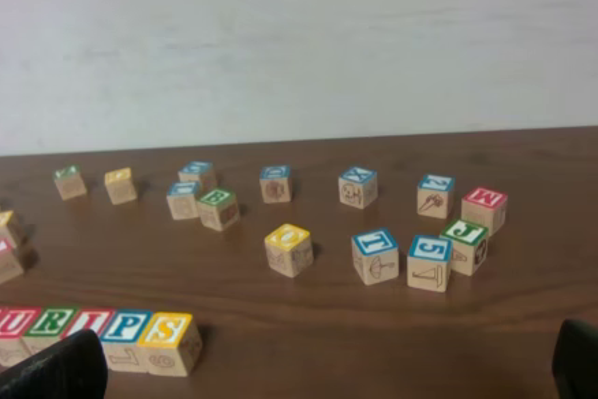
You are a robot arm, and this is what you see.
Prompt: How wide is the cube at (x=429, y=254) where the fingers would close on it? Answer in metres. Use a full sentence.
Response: A gripper closing on the cube at (x=429, y=254) needs an opening of about 0.03 m.

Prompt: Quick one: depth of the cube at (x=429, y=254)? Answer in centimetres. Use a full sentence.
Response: Looking through the camera, the cube at (x=429, y=254) is about 34 cm away.

